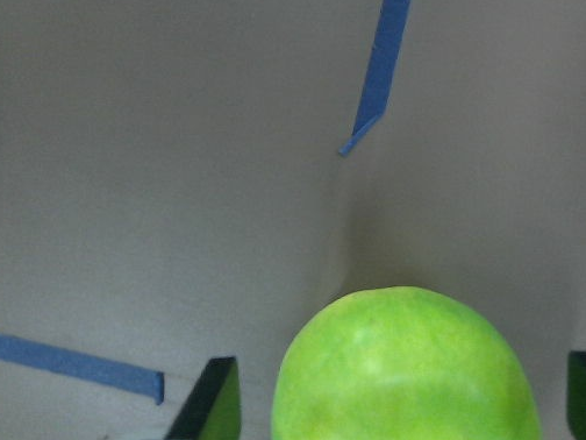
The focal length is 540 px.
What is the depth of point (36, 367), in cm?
20.5
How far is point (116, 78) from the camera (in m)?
0.203
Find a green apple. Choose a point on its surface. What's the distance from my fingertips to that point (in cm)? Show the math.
Where the fingertips would meet: at (399, 367), depth ≈ 16.0 cm
Green apple: at (397, 368), depth ≈ 14.6 cm
Ahead = object depth - fingertip depth = 14.6 - 16.0 = -1.4 cm
Right of the fingertips ≈ -0.2 cm
Down from the fingertips ≈ -0.5 cm
Total distance = √(ahead² + right² + down²) = √((-1.4)² + (-0.2)² + (-0.5)²) = 1.5 cm
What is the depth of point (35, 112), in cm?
20.5
